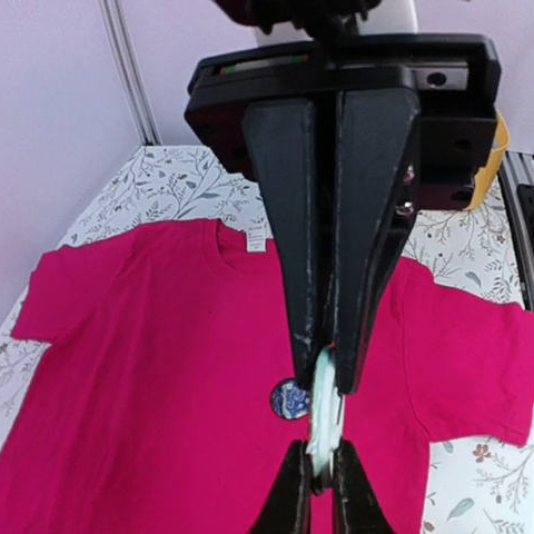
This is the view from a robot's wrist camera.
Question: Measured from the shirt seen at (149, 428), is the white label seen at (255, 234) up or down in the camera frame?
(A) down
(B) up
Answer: B

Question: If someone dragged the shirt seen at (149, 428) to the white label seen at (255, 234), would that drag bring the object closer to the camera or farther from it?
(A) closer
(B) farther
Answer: B

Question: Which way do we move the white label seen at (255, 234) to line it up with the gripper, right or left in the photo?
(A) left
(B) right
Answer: B

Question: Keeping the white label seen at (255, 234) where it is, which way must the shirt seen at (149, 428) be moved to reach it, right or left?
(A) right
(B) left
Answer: A

